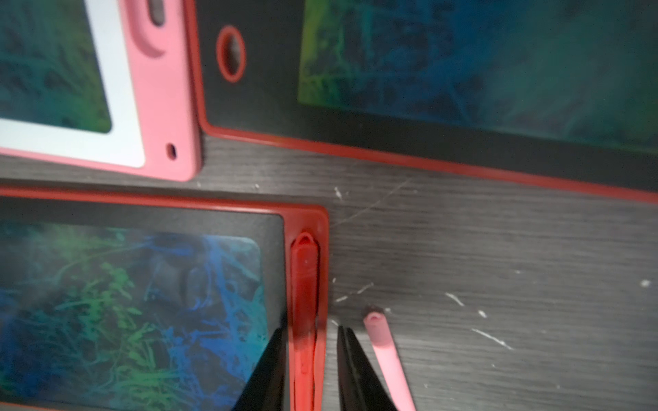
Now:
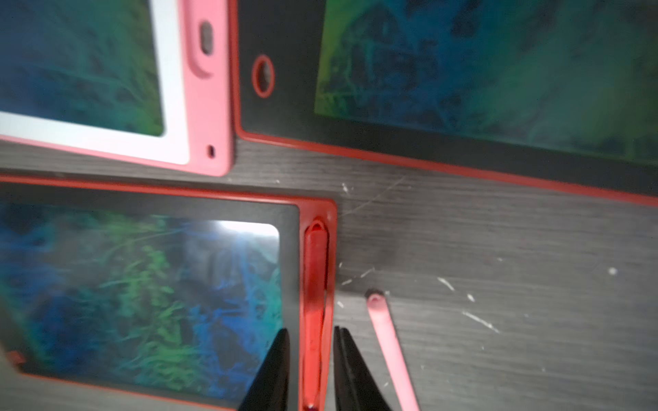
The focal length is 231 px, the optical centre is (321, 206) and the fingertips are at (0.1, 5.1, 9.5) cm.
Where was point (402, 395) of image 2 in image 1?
out of view
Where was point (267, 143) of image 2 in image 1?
[241, 140]
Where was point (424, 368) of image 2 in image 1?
[427, 386]
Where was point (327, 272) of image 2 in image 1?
[318, 290]
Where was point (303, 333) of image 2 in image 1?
[293, 356]
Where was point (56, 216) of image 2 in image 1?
out of view
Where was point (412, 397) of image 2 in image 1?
out of view
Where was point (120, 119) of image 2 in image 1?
[53, 111]
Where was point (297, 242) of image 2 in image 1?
[283, 257]
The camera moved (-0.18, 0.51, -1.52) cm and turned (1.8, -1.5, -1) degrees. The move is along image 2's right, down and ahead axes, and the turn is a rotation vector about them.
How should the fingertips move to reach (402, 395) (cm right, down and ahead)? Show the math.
In image 1: out of view, so can't triangulate
Estimated depth: about 12.6 cm
Right of the camera: about 4.4 cm
Down from the camera: about 9.7 cm
From the fingertips = (right, down, depth) - fingertips = (4.4, 9.7, 12.6) - (0.1, 5.1, 9.5) = (4.3, 4.6, 3.1) cm
Between the fingers? no
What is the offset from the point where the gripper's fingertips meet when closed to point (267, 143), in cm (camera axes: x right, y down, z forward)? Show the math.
In image 1: (241, 140)
Lens distortion: small
Corrected for the turn = (241, 140) rotated by (-1.8, 1.5, 1) degrees = (249, 147)
Disparity in x = 249 - 267 = -18 px
Pixels from centre = 249 - 321 = -72 px
Depth = (focal length * move right - pixels from centre * move ahead) / disparity = (231 * (-0.18) - (-72) * (-1.52)) / (-18) = (-41.58 - 109.44) / (-18) = -151.02 / (-18) = 8.4 cm
Right of the camera: about -2.0 cm
Down from the camera: about -2.1 cm
From the fingertips = (right, down, depth) - fingertips = (-2.0, -2.1, 8.4) - (0.1, 5.1, 9.5) = (-2.1, -7.2, -1.1) cm
Between the fingers? no
